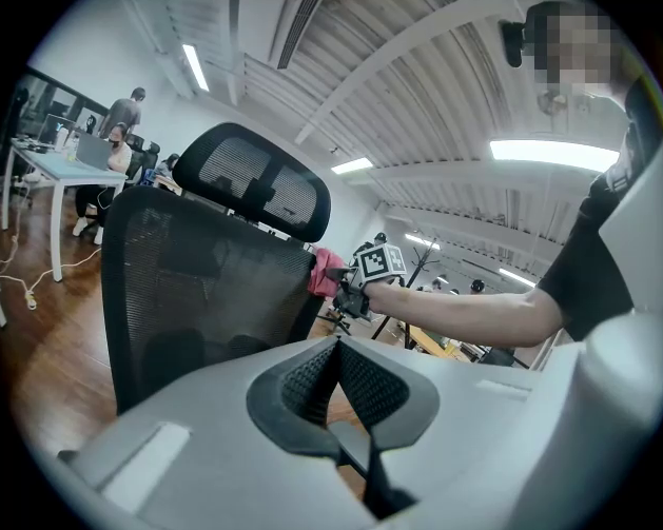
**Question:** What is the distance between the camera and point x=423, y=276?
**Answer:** Approx. 474.1 centimeters.

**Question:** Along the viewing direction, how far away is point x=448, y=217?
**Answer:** Approx. 315.9 centimeters.

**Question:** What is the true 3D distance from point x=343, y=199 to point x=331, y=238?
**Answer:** Approx. 110.4 centimeters.

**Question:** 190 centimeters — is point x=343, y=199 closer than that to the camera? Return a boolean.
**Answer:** False

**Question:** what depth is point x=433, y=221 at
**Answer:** Approx. 347.6 centimeters.

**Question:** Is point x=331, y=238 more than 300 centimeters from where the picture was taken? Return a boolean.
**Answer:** True

